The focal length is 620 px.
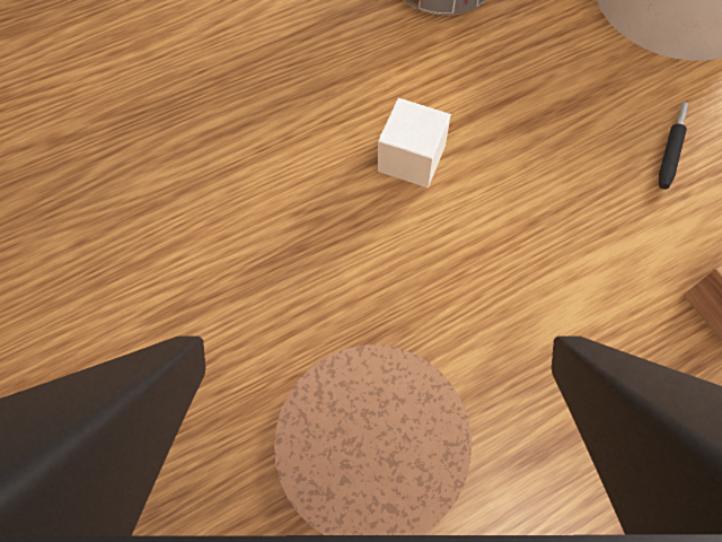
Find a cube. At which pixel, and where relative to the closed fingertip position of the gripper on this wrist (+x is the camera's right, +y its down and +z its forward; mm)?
(412,142), offset (22, -80, 186)

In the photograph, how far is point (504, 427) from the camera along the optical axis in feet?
0.911

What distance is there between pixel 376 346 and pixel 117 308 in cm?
12.8

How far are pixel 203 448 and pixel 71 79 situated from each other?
22.9 centimetres

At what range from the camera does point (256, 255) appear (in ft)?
1.032

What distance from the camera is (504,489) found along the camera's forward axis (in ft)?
0.877

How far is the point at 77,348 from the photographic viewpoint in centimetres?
29.8

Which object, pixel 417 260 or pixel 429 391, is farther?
pixel 417 260

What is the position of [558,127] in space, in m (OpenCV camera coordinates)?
(0.111, -0.080, 0.342)

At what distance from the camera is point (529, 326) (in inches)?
11.66

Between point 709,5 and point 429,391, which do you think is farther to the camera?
point 709,5

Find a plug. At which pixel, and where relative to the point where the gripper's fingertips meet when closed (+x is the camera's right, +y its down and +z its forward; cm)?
(672, 149), offset (16.3, -8.1, 20.6)

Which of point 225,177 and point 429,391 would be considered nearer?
point 429,391

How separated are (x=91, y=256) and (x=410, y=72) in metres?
0.201

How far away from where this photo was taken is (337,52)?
0.366 meters

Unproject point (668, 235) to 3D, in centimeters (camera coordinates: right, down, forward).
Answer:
(15.9, -1.8, 31.4)

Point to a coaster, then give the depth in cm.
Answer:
(372, 444), 27.2 cm

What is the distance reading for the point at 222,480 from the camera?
272 mm

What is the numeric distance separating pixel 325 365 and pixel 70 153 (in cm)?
18.6

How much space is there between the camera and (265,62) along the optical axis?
0.364 metres
